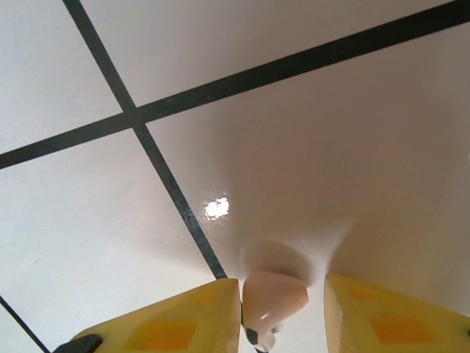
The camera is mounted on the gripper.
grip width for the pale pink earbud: 1.8 centimetres
